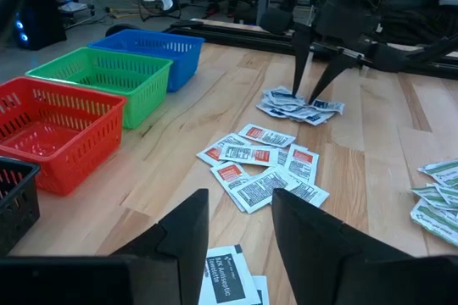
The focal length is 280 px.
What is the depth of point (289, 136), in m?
0.337
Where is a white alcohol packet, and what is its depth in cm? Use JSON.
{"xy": [254, 132], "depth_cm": 34.4}
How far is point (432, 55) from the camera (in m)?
0.491
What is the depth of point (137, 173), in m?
0.283
